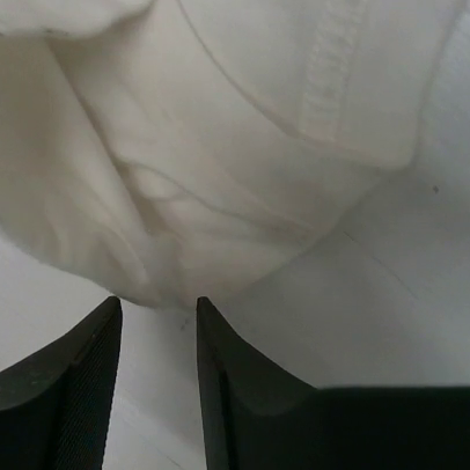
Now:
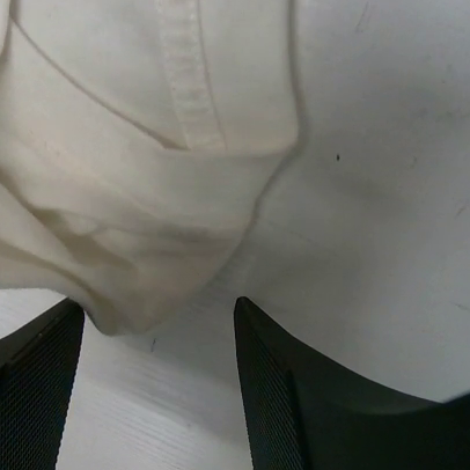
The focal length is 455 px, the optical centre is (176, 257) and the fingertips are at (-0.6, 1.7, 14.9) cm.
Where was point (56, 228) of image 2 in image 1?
[129, 184]
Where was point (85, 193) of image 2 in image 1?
[178, 158]
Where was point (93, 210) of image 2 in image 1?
[181, 176]
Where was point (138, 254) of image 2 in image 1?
[205, 230]
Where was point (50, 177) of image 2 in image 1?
[147, 133]
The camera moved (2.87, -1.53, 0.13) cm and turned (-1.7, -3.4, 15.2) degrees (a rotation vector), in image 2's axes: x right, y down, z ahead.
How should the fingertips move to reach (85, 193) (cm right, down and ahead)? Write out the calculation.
In image 1: (178, 158)
Lens distortion: small
With the camera's turn undone = (178, 158) rotated by (1.7, 3.4, -15.2) degrees = (177, 143)
Disparity in x = 177 - 85 = 92 px
Pixels from centre = 177 - 176 = 1 px
Depth = (focal length × move right - pixels from centre × move ahead) / disparity = (455 × 2.87 - 1 × 0.13) / 92 = (1305.85 - 0.13) / 92 = 1305.72 / 92 = 14.2 cm
Right of the camera = (x - centre x) × depth / focal length = (85 - 176) × 14.2 / 455 = -2.8 cm
Down from the camera = (y - centre y) × depth / focal length = (193 - 257) × 14.2 / 455 = -2.0 cm
From the fingertips = (right, down, depth) - fingertips = (-2.8, -2.0, 14.2) - (-0.6, 1.7, 14.9) = (-2.2, -3.7, -0.7) cm
Is that point where the fingertips would close? no
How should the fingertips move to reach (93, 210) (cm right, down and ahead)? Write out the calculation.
In image 1: (181, 176)
Lens distortion: small
With the camera's turn undone = (181, 176) rotated by (1.7, 3.4, -15.2) degrees = (184, 160)
Disparity in x = 184 - 93 = 91 px
Pixels from centre = 184 - 176 = 8 px
Depth = (focal length × move right - pixels from centre × move ahead) / disparity = (455 × 2.87 - 8 × 0.13) / 91 = (1305.85 - 1.04) / 91 = 1304.81 / 91 = 14.3 cm
Right of the camera = (x - centre x) × depth / focal length = (93 - 176) × 14.3 / 455 = -2.6 cm
Down from the camera = (y - centre y) × depth / focal length = (210 - 257) × 14.3 / 455 = -1.5 cm
From the fingertips = (right, down, depth) - fingertips = (-2.6, -1.5, 14.3) - (-0.6, 1.7, 14.9) = (-2.0, -3.2, -0.6) cm
Is that point where the fingertips would close? no
